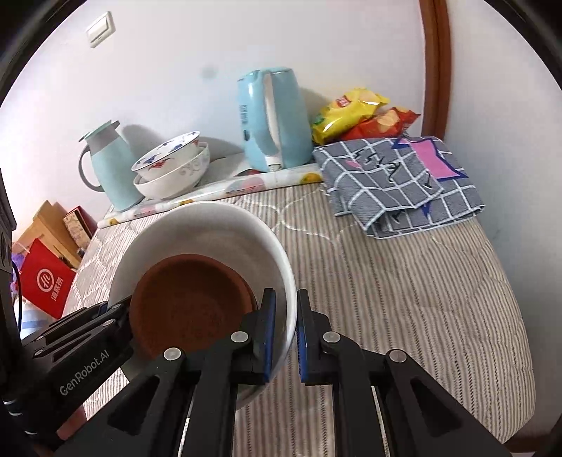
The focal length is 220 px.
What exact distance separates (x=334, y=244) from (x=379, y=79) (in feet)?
1.46

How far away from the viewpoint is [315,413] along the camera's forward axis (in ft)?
0.55

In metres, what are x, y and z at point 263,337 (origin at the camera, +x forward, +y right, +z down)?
(0.079, -0.008, 0.038)

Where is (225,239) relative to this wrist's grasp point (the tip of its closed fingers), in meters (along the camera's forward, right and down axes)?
(0.010, -0.041, -0.037)

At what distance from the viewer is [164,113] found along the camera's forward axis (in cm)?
42.2

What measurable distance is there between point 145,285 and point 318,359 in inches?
4.03

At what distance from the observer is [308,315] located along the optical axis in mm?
91

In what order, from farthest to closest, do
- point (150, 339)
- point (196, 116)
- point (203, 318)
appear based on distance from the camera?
point (196, 116), point (203, 318), point (150, 339)

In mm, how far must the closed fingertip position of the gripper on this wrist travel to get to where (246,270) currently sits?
31

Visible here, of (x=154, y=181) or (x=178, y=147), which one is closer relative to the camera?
(x=154, y=181)

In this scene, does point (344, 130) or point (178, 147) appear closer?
point (344, 130)

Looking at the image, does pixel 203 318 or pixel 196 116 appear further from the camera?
pixel 196 116

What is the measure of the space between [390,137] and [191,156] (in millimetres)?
391

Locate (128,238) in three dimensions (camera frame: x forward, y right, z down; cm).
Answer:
(39.2, -35.2, -0.2)

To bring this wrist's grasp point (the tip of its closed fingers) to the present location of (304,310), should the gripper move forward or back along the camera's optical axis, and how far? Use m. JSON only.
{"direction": "back", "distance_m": 0.037}

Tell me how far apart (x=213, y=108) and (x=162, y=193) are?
24.4 cm

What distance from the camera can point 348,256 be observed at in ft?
0.92

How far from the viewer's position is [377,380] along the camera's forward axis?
2.43 inches

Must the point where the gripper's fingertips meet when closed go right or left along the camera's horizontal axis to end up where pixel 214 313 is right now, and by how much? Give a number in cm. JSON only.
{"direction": "left", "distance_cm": 4.3}

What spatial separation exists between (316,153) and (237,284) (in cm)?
29.5

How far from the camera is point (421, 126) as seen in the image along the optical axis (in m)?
0.47

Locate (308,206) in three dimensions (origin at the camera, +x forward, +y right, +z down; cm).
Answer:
(35.0, 3.8, -5.3)

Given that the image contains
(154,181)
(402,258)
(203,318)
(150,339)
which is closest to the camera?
(150,339)

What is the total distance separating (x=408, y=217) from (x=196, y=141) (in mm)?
431

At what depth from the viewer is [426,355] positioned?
177 mm

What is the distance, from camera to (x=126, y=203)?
453 mm

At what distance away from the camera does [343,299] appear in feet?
0.80
